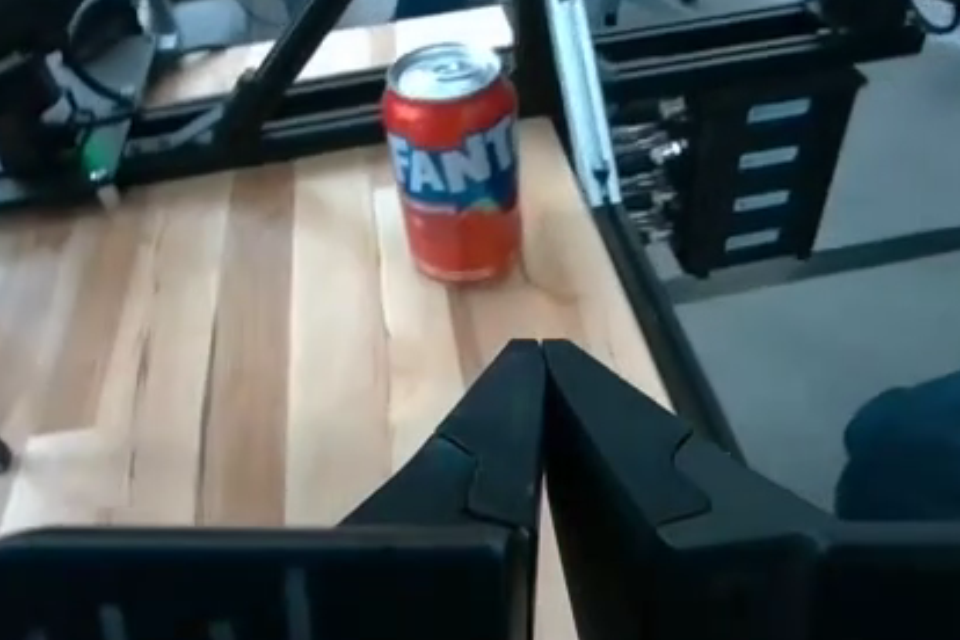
[request] Along the viewing direction, how far away is the can @ column 448, row 96?
[reply] 34.8 centimeters.
[request] the can @ column 448, row 96 how wide
[reply] 6.0 centimeters.
[request] From the image, estimate how long the can @ column 448, row 96 really is.
[reply] 12.7 centimeters.
